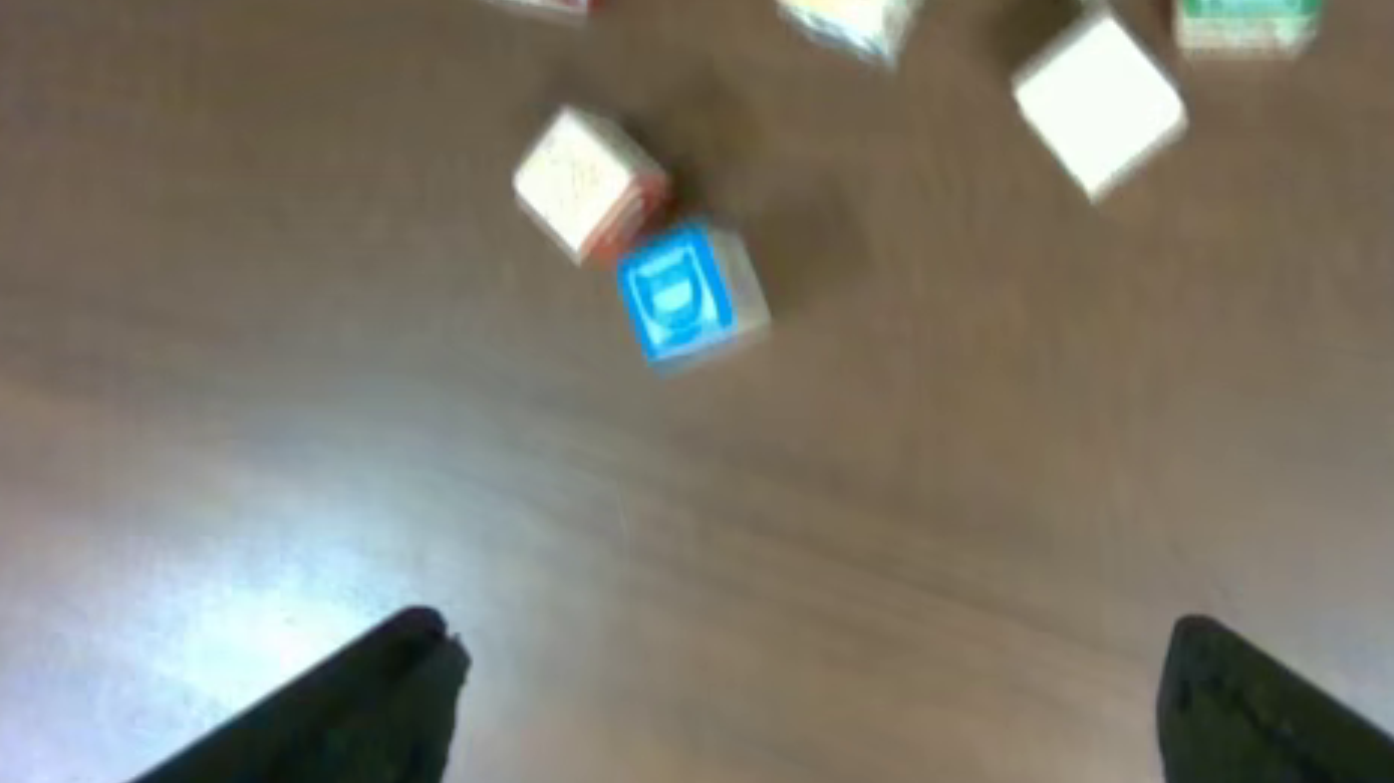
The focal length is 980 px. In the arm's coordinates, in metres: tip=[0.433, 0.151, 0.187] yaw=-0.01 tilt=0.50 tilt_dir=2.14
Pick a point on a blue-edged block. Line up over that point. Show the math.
Blue-edged block: pixel (684, 278)
Where the gripper would land: (996, 417)
Gap right in the image ≈ -0.083 m
Gap up in the image ≈ 0.039 m
Image right, in the arm's axes = (cos(yaw), sin(yaw)) = (cos(-0.01), sin(-0.01)) = (1.000, -0.010)
Image up, in the arm's axes = (-sin(yaw), cos(yaw)) = (0.010, 1.000)
Move = gap right · image right + gap up · image up = -0.083 · (1.000, -0.010) + 0.039 · (0.010, 1.000) = (-0.083, 0.040) m
New position = tip + move = (0.433, 0.151) + (-0.083, 0.040) = (0.350, 0.191) m
Length of the move = √((-0.083)² + 0.040²) = 0.092 m
Lined up before moving (within 0.02 m)? 0.092 ≥ 0.02, so no
